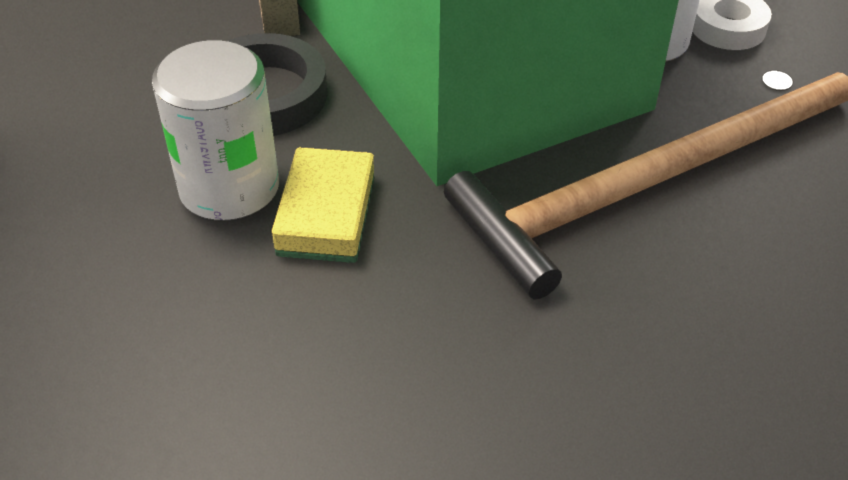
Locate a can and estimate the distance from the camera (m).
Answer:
(217, 128), 0.660 m

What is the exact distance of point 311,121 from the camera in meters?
0.803

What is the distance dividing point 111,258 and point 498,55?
30.4cm

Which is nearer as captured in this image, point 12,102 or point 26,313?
point 26,313

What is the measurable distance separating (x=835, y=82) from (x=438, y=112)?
13.17 inches

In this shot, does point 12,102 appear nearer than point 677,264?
No

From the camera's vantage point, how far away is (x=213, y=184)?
2.280 feet

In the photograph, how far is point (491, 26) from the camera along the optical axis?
67.0 centimetres

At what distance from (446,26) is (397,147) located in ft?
0.495

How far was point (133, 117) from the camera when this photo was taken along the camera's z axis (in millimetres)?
806

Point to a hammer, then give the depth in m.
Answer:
[620, 182], 0.723 m

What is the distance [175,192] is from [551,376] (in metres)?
0.313

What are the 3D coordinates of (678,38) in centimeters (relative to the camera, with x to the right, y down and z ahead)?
(21.3, -16.9, 84.0)

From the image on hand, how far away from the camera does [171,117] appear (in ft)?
2.167

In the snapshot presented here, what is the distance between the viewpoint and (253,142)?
2.246ft

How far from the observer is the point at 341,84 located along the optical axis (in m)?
0.836

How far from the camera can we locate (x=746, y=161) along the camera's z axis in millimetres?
773

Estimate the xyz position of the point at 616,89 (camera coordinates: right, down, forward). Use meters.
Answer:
(0.149, -0.116, 0.775)

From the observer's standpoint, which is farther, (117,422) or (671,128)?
(671,128)
